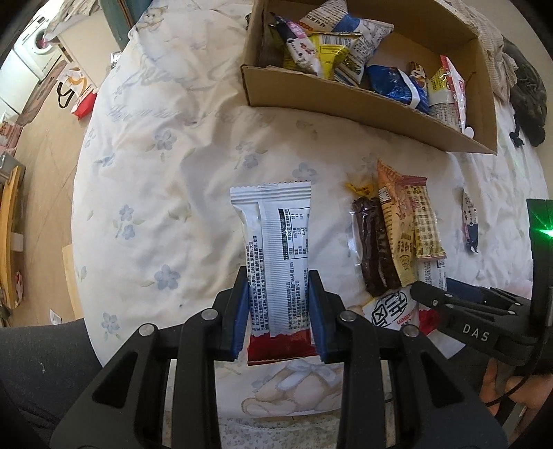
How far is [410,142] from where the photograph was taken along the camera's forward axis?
8.18 inches

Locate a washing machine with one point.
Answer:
(37, 45)

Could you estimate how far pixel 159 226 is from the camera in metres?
0.16

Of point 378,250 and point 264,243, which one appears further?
point 378,250

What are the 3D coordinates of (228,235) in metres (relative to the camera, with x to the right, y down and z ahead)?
(-0.038, 0.011, 0.165)

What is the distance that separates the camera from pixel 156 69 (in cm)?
18.6

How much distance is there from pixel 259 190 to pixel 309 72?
0.10m

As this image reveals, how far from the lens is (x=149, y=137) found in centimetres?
16.9

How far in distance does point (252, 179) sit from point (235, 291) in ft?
0.35

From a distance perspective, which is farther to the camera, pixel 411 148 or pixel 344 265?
pixel 411 148

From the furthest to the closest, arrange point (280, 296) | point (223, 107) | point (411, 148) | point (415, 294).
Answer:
point (411, 148) → point (223, 107) → point (415, 294) → point (280, 296)

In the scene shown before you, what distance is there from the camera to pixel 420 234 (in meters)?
0.17

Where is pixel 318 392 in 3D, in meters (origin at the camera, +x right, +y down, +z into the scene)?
(0.036, 0.154, 0.143)

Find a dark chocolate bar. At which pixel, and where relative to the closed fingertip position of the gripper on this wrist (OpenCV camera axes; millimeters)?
[373,241], offset (84, -17, 41)

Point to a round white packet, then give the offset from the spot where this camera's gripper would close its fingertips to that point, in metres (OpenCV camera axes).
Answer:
(390, 307), offset (0.104, 0.044, 0.034)

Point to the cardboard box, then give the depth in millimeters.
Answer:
(345, 110), 172 millimeters

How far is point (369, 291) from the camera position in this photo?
0.546 ft

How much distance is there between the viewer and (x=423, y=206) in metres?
0.18

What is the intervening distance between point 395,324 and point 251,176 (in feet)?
0.63

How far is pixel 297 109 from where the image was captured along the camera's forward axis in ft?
0.64

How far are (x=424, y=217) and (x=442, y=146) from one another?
0.11 metres

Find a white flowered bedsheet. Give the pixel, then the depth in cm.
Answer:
[155, 172], 16.5 cm
